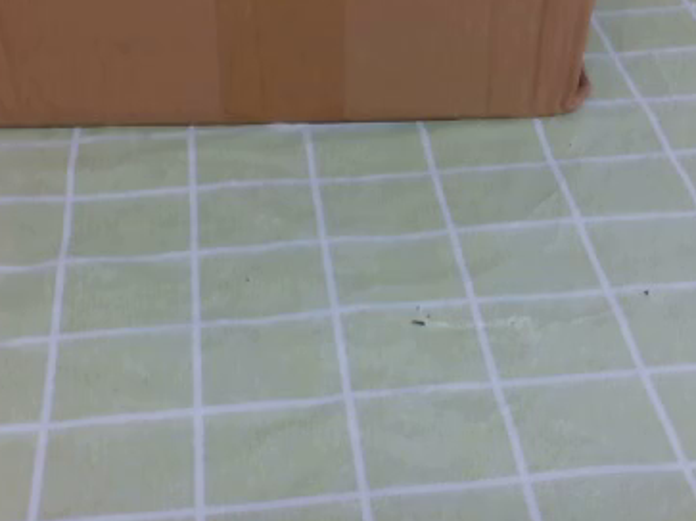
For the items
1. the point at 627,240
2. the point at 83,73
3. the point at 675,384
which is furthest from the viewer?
the point at 83,73

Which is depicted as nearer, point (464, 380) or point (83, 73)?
point (464, 380)

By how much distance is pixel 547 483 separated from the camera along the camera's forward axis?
0.350m

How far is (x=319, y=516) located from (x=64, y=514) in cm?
7.5

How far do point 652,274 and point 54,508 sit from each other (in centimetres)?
22.5

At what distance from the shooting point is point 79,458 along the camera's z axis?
1.179ft

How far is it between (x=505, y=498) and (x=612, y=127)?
0.214m

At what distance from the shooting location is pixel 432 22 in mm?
472

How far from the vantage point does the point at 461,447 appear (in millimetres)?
362

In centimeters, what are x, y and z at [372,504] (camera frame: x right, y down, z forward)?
(0.7, 7.3, 34.4)

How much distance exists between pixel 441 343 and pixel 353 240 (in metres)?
0.065

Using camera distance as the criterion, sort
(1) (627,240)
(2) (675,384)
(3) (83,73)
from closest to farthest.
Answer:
1. (2) (675,384)
2. (1) (627,240)
3. (3) (83,73)

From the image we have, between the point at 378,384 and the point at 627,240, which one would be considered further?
the point at 627,240

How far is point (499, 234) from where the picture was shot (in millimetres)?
446

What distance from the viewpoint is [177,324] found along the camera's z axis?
1.334 feet

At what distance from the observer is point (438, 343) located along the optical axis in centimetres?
39.8

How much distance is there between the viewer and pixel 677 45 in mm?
557

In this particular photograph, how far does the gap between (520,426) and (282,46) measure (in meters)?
0.196

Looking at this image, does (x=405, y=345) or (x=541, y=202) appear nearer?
(x=405, y=345)

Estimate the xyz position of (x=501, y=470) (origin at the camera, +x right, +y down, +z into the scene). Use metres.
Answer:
(0.047, 0.064, 0.354)

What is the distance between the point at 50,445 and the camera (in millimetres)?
364

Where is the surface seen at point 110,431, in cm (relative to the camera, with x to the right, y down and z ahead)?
(-7.6, 5.5, 36.8)
